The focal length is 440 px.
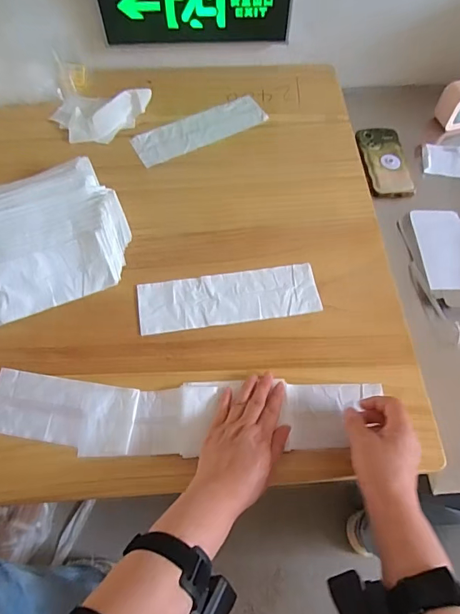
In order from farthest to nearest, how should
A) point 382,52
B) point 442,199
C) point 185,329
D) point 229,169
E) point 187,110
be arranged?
point 442,199 → point 382,52 → point 187,110 → point 229,169 → point 185,329

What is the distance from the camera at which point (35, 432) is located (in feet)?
1.759

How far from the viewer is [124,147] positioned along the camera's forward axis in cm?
75.6

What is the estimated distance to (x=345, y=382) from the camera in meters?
0.563

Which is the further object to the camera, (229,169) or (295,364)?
(229,169)

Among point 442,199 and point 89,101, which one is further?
point 442,199

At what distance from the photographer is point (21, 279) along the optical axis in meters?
0.610

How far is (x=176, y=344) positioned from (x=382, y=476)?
300mm

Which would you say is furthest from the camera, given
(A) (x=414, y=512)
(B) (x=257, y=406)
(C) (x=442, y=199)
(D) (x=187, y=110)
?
(C) (x=442, y=199)

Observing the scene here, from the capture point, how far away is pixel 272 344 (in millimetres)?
586

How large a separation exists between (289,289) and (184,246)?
0.184 metres

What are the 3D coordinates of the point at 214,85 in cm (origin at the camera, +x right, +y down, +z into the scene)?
(-3.1, -43.8, 87.1)

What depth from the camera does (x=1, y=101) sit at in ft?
2.538

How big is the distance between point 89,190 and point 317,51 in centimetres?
60.5

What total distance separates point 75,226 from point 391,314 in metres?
0.466

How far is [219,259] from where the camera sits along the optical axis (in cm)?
68.8

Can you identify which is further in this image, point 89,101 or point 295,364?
point 89,101

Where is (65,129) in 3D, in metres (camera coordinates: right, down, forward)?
(-0.287, -0.310, 0.771)

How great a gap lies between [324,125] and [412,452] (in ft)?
1.945

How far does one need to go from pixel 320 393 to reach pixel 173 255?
0.304 metres

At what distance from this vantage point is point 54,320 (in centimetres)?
61.2

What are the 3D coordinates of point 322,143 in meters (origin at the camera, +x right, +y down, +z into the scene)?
(0.164, -0.289, 0.773)

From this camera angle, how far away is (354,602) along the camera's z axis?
1.224 ft
